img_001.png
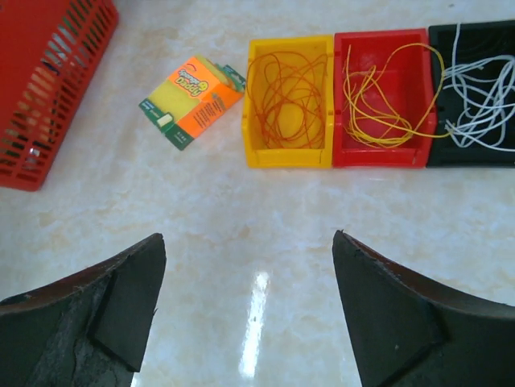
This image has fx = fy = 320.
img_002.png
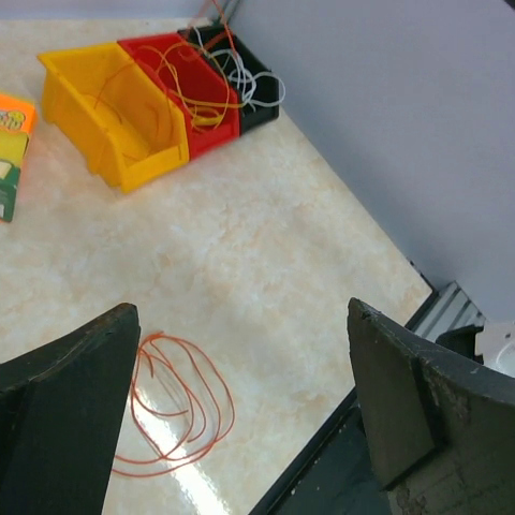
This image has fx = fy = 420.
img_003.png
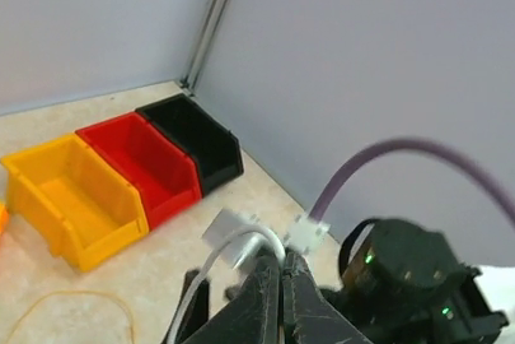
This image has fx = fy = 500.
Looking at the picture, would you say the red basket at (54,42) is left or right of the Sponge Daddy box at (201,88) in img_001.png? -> left
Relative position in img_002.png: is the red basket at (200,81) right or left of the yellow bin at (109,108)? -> right
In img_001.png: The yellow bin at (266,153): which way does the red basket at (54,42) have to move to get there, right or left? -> right
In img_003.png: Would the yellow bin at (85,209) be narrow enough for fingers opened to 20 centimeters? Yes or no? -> yes
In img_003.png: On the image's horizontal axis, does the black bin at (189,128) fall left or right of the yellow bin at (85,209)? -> right
